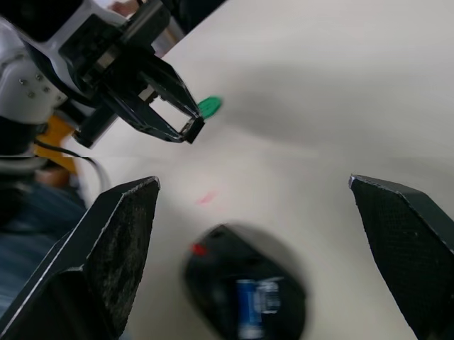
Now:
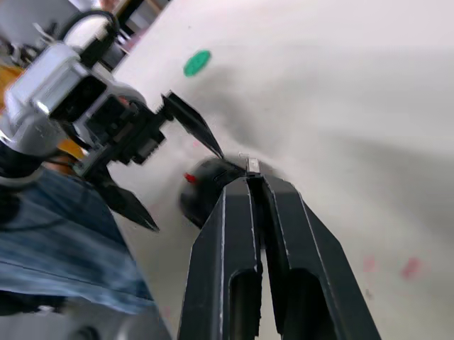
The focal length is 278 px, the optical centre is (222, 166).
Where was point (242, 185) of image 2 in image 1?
on the gripper
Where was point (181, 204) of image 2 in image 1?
[184, 270]
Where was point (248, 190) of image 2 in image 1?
on the gripper
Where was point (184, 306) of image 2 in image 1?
on the gripper
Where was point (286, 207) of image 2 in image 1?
on the gripper
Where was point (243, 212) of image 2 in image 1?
on the gripper
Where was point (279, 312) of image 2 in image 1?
on the gripper
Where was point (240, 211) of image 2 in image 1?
on the gripper
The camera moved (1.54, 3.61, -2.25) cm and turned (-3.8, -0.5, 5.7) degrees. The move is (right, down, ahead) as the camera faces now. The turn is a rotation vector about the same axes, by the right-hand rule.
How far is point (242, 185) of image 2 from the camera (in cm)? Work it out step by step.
Same point in image 1: it moves with the camera, so can't triangulate
Estimated depth ≈ 8.2 cm
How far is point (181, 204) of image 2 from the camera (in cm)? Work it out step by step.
Same point in image 1: (184, 270)
Lens distortion: small
With the camera's turn undone = (184, 270) rotated by (3.8, 0.5, -5.7) degrees = (197, 252)
Shift in y = 252 − 204 = 48 px
Pixels from centre = 252 − 166 = 86 px
Depth = (focal length × move down − pixels from centre × move ahead) / shift = (278 × 3.61 − 86 × (-2.25)) / 48 = (1003.58 − (-193.5)) / 48 = 1197.08 / 48 = 24.9 cm
